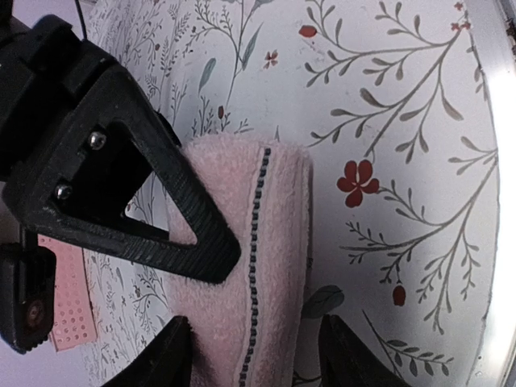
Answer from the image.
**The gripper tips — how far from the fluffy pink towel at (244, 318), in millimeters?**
12 mm.

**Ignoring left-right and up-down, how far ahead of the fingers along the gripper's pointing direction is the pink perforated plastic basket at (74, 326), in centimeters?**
14.9 cm.

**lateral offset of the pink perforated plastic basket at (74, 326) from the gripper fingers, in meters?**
Left 0.294 m.

